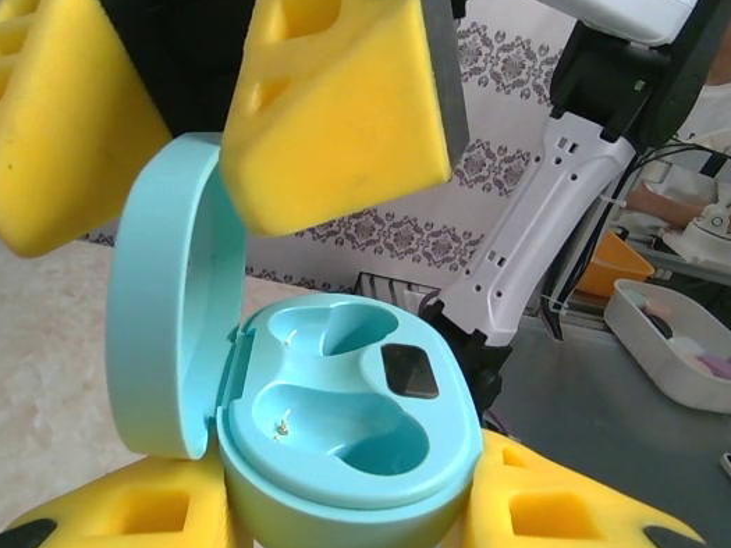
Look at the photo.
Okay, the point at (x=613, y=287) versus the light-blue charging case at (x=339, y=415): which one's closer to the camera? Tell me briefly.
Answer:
Closer: the light-blue charging case at (x=339, y=415)
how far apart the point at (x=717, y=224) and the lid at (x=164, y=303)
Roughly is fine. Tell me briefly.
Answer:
They're about 146 centimetres apart.
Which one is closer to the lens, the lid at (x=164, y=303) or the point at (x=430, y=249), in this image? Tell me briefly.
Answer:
The lid at (x=164, y=303).
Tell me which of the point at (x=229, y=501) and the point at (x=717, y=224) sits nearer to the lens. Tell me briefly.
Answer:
The point at (x=229, y=501), I think.
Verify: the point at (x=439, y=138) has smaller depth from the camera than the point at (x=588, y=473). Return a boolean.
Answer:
True
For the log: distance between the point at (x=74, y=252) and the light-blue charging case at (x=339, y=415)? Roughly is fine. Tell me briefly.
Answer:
It comes to 68 centimetres.
